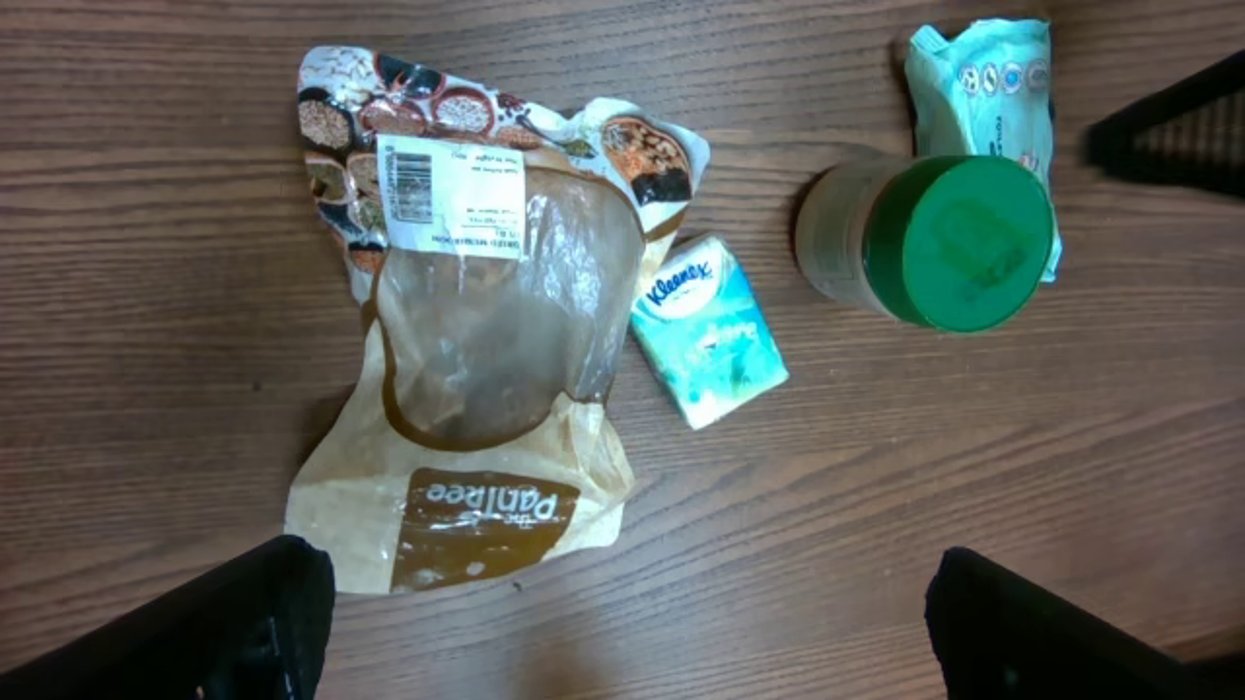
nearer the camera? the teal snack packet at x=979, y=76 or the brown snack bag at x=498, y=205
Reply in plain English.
Looking at the teal snack packet at x=979, y=76 and the brown snack bag at x=498, y=205, the camera sits closer to the brown snack bag.

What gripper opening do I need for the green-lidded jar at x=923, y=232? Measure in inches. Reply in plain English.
The width of the green-lidded jar at x=923, y=232 is 2.5 in.

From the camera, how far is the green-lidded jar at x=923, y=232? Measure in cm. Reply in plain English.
From the viewpoint of this photo, the green-lidded jar at x=923, y=232 is 22.7 cm away.

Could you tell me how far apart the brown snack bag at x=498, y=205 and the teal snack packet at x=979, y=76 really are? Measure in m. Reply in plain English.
The Euclidean distance from the brown snack bag at x=498, y=205 to the teal snack packet at x=979, y=76 measures 0.222 m.

